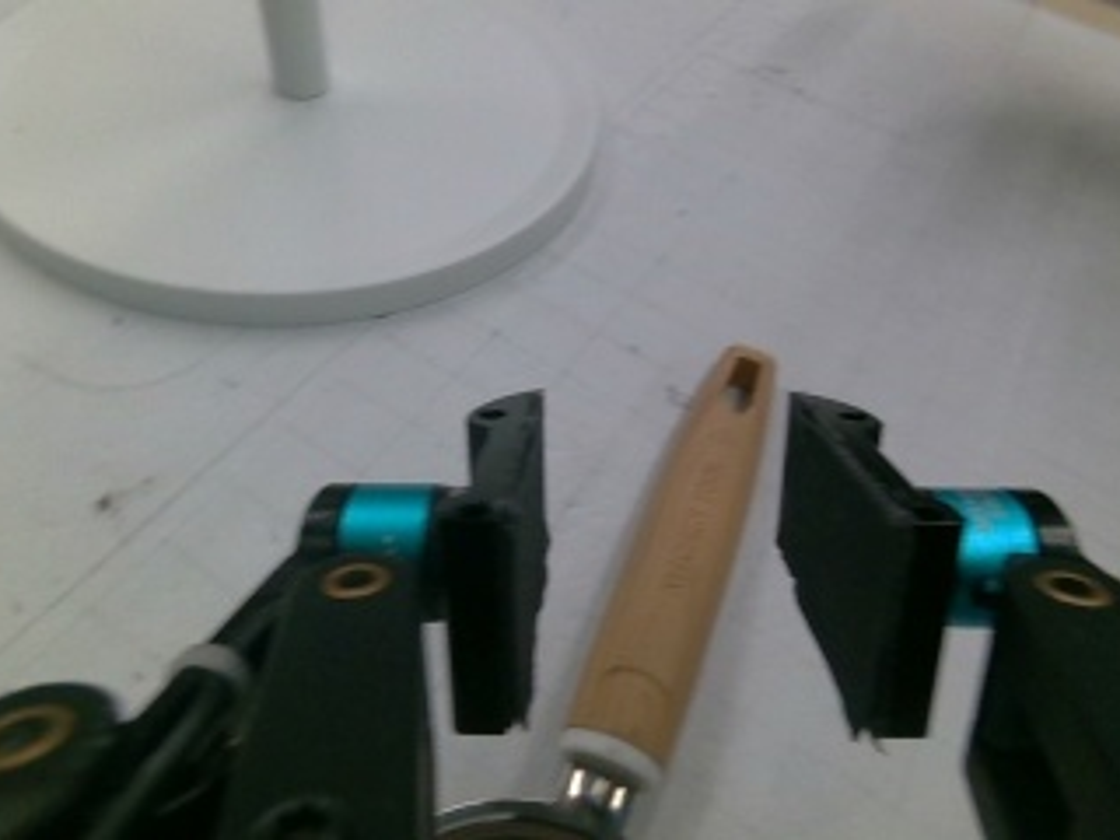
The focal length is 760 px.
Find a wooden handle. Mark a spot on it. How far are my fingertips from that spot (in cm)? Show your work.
Where the fingertips would meet: pixel (656, 470), depth ≈ 11.4 cm
Wooden handle: pixel (638, 673), depth ≈ 14.8 cm
Forward = object depth − fingertip depth = 14.8 − 11.4 = 3.4 cm
Right of the fingertips ≈ 0.0 cm
Down from the fingertips ≈ 4.2 cm
Straight-line distance = √(forward² + right² + down²) = √(3.4² + 0.0² + 4.2²) = 5.4 cm
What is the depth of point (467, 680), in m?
0.081
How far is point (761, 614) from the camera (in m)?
0.182
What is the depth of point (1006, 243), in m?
0.286
